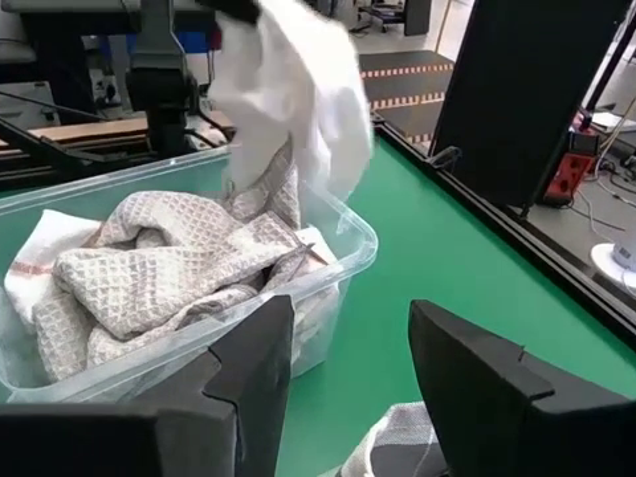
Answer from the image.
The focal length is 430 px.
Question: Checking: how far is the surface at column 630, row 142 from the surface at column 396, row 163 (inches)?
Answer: About 111.1 in apart.

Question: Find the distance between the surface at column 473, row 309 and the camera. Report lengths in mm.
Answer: Approximately 476 mm.

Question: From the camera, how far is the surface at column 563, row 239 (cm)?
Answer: Close to 205.8 cm.

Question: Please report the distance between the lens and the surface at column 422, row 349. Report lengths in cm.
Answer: Roughly 9.6 cm from the viewpoint.

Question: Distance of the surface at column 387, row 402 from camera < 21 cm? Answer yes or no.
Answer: No

